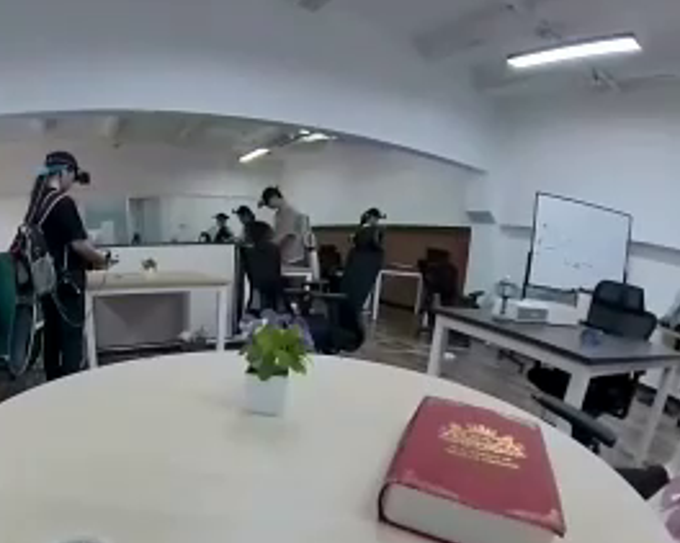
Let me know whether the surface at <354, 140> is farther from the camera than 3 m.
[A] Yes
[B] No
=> [A] Yes
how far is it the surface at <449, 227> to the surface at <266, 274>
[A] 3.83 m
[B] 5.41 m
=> [A] 3.83 m
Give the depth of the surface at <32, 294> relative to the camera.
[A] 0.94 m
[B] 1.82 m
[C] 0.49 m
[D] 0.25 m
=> [B] 1.82 m
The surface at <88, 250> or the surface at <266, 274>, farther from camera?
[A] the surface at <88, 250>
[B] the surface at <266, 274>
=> [B] the surface at <266, 274>
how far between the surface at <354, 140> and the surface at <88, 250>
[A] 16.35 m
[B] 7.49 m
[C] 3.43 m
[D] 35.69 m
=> [C] 3.43 m
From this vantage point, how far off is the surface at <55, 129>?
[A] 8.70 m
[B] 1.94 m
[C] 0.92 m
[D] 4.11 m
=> [D] 4.11 m
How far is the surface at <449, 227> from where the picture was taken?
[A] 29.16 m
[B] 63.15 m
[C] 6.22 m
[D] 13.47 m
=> [C] 6.22 m
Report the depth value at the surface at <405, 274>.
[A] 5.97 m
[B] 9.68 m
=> [A] 5.97 m
